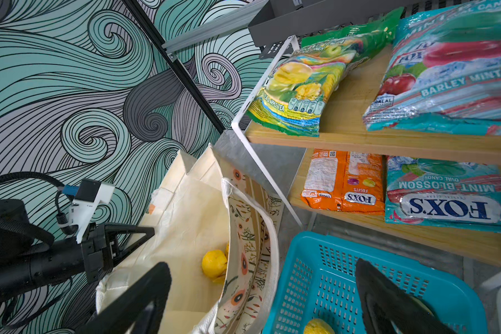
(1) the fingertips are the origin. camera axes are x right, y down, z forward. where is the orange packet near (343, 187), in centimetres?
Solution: 14.0, -1.5, 22.2
